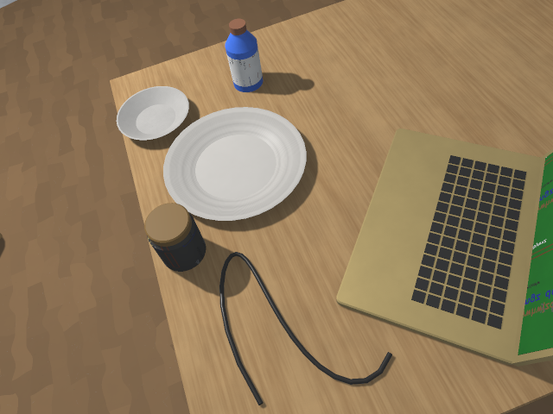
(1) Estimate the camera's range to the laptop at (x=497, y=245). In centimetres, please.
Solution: 64.0cm.
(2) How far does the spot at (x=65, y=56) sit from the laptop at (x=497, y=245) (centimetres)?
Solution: 218.5cm.
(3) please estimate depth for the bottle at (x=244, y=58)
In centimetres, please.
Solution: 81.4cm.
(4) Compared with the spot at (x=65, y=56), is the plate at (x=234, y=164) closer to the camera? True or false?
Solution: True.
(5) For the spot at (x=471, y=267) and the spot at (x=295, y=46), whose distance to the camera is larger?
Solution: The spot at (x=295, y=46).
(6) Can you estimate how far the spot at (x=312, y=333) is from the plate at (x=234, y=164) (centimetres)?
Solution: 32.5cm.
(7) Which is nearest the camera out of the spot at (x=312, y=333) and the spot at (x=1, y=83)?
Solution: The spot at (x=312, y=333).
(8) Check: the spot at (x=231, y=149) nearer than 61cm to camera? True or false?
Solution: False.
